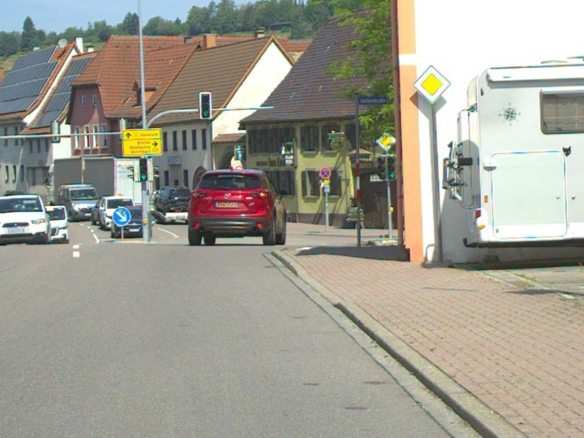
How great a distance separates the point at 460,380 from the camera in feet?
51.2

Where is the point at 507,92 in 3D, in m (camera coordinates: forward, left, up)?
(30.78, -2.95, 1.72)

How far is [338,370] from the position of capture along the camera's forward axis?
17339 mm

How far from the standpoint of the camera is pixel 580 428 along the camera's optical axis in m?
12.7

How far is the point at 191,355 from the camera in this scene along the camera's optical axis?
737 inches

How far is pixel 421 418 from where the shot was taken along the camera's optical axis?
1396cm

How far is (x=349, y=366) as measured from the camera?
17.4 metres

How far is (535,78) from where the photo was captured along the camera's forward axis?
3068 centimetres

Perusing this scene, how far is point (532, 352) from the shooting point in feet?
55.6

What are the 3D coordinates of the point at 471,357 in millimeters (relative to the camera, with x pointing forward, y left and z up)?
(17095, -1363, -1053)

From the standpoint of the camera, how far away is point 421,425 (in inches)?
534

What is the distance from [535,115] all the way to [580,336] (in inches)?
524

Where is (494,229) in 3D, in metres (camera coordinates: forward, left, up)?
(29.90, -2.70, -0.13)
